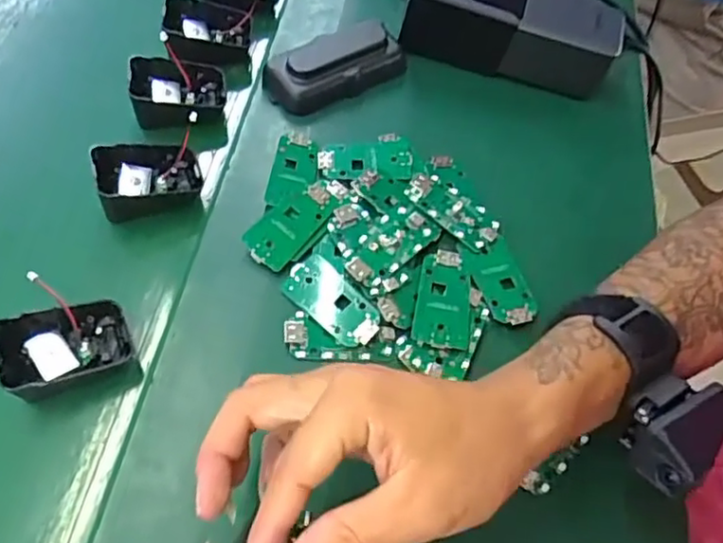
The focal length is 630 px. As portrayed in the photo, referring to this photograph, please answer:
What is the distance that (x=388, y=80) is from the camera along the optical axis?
47.8 cm

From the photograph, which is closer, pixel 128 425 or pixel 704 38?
pixel 128 425

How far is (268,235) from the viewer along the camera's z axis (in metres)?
0.393

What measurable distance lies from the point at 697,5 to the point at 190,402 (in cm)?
67.8

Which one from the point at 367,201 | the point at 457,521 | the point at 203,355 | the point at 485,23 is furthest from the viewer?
the point at 485,23

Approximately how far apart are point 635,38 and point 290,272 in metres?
0.367

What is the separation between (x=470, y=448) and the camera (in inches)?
10.13

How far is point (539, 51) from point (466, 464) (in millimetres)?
337

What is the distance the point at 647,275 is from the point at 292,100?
257mm

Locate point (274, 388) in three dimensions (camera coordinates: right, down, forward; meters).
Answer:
(-0.039, 0.050, 0.275)

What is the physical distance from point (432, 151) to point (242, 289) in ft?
0.649

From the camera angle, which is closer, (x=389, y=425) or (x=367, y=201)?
(x=389, y=425)

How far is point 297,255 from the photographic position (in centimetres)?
39.4

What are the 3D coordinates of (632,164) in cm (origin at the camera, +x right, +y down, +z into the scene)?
(20.8, -8.5, 50.6)

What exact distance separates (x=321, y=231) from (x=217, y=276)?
7.2cm

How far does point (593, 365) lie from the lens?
301mm

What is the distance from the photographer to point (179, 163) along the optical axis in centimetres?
42.2

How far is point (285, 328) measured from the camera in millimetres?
371

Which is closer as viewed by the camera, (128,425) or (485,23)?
(128,425)

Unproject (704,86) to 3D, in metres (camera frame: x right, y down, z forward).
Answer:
(0.401, -0.221, 0.772)

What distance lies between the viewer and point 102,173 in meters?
0.381

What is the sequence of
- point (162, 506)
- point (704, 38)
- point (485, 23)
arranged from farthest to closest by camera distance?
1. point (704, 38)
2. point (485, 23)
3. point (162, 506)

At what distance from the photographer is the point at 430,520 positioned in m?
0.247
